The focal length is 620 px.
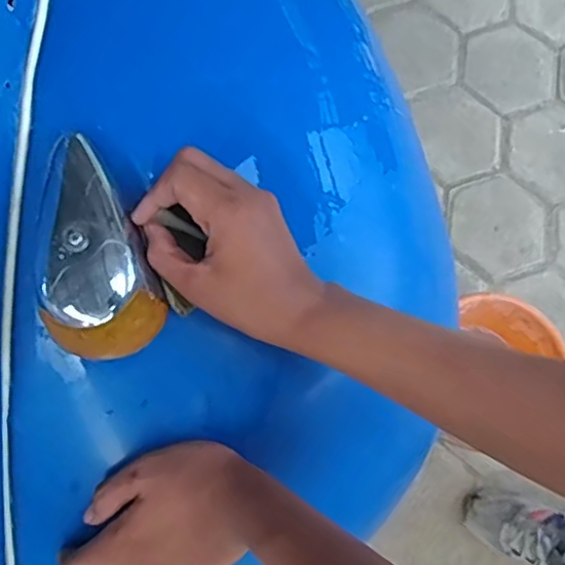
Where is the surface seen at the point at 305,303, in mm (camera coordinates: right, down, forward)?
(13, 12, 367)

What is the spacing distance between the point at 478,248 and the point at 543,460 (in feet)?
2.876

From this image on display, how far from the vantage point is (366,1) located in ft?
4.170

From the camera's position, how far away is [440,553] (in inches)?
41.85

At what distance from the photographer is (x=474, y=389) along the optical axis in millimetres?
347

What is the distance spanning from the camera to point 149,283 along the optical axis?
14.95 inches

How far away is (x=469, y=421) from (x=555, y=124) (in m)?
1.073

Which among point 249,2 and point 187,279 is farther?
point 249,2

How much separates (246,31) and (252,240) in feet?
1.116

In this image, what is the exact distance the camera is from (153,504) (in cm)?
37.7

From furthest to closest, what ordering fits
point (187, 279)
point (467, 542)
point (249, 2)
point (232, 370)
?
1. point (467, 542)
2. point (249, 2)
3. point (232, 370)
4. point (187, 279)

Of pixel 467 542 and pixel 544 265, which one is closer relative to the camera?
pixel 467 542

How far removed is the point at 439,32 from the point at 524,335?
64.8 cm

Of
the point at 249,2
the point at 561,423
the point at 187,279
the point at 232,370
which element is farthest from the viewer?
the point at 249,2

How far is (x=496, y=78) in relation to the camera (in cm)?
127.1

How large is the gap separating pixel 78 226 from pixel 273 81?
1.057 ft

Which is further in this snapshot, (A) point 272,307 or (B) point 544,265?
(B) point 544,265

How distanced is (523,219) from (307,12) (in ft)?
2.600

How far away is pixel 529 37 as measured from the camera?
130.6cm

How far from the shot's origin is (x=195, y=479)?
38.1cm

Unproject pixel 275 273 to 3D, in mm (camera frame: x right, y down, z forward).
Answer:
(-4, -5, 361)

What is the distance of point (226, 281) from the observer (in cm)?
36.1

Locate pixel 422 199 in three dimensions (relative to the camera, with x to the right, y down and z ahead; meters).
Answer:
(0.119, -0.070, 0.536)
